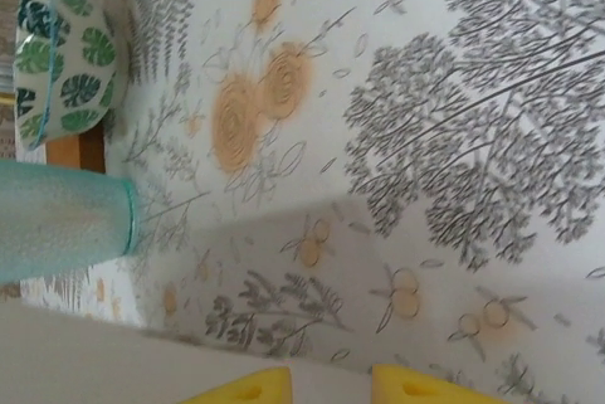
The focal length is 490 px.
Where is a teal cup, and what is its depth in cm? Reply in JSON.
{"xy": [27, 220], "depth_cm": 27.0}
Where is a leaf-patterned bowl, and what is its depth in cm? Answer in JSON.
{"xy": [72, 58], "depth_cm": 28.5}
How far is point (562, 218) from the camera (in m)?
0.112
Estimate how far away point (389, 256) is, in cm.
15.3
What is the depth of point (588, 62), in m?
0.108
